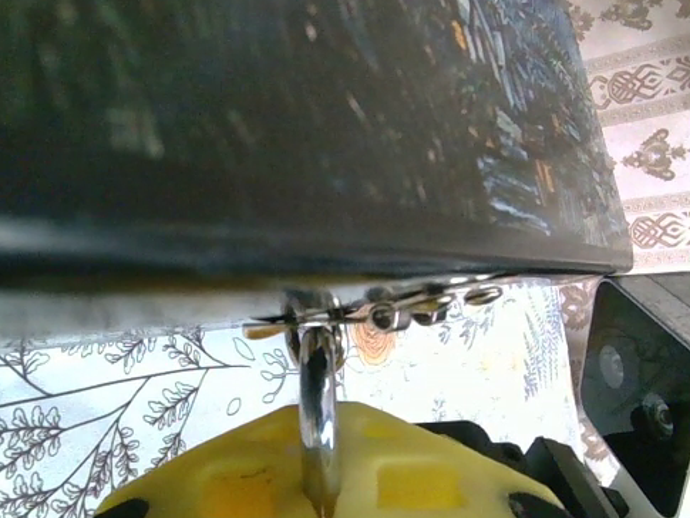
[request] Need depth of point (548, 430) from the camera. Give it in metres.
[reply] The camera is 0.458 m from point (548, 430).
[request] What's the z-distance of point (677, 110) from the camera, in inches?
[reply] It's 20.1 in away.
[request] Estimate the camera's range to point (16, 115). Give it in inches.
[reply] It's roughly 1.1 in from the lens.
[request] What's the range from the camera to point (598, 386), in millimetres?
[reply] Depth: 152 mm.
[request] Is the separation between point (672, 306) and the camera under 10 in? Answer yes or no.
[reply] yes
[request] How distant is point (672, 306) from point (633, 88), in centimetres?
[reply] ~47.8 cm
